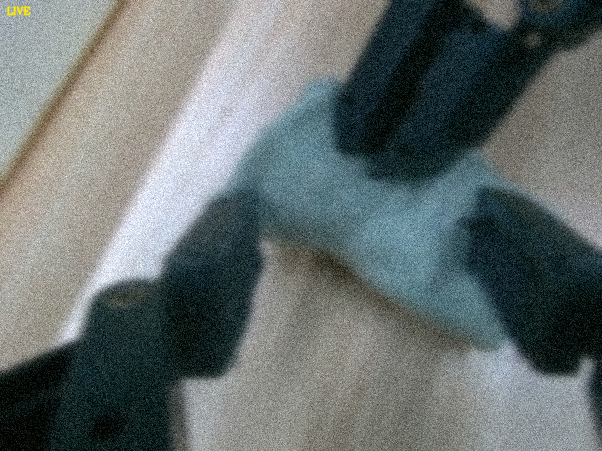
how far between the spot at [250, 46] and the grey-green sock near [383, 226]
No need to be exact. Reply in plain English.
About 10 cm, straight-line.
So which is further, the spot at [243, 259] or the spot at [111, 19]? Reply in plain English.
The spot at [111, 19] is the farther one.
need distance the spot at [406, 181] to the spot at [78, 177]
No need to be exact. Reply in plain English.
It's about 11 cm.
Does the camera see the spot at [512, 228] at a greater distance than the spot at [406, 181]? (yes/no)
No.
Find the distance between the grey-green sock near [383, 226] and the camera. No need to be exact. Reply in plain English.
Roughly 10 cm.
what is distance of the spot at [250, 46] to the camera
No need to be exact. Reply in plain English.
The camera is 16 cm from the spot at [250, 46].
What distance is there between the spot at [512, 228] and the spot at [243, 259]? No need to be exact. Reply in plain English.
Straight line: 5 cm.
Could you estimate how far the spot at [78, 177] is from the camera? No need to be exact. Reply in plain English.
Depth: 15 cm.
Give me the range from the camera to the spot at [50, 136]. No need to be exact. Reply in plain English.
Looks like 15 cm.
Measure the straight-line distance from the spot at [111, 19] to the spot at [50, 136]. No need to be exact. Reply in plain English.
Approximately 5 cm.
